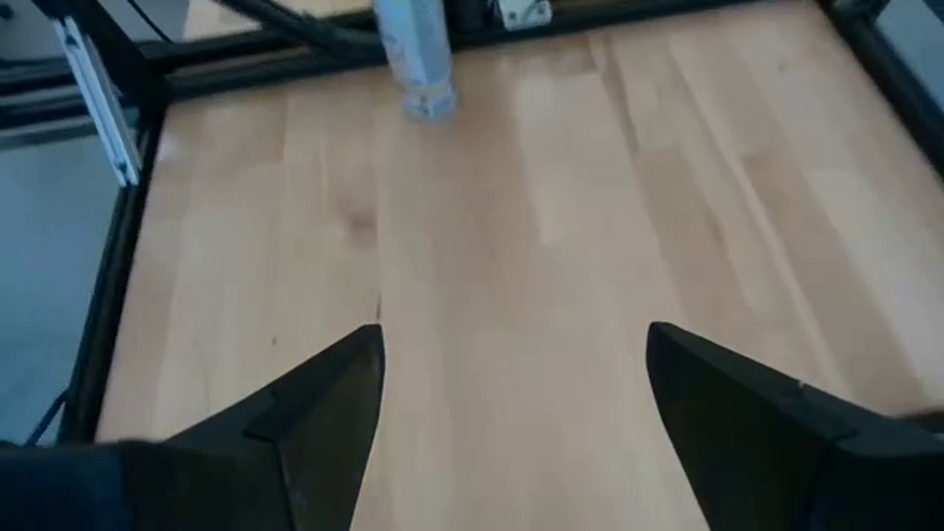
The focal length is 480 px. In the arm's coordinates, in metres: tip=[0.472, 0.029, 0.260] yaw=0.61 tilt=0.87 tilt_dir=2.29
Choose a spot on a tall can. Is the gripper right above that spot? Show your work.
Tall can: at (398, 21)
Going straight down, the gripper lands at: (537, 472)
Gap right in the image ≈ -0.087 m
Gap up in the image ≈ 0.315 m
Image right, in the arm's axes = (cos(yaw), sin(yaw)) = (cos(0.61), sin(0.61)) = (0.820, 0.573)
Image up, in the arm's axes = (-sin(yaw), cos(yaw)) = (-0.573, 0.820)
Move = gap right × image right + gap up × image up = -0.087 × (0.820, 0.573) + 0.315 × (-0.573, 0.820) = (-0.252, 0.208) m
New position = tip + move = (0.472, 0.029) + (-0.252, 0.208) = (0.220, 0.237) m
Length of the move = √((-0.252)² + 0.208²) = 0.327 m
Lined up (within 0.02 m)? 0.327 ≥ 0.02, so no
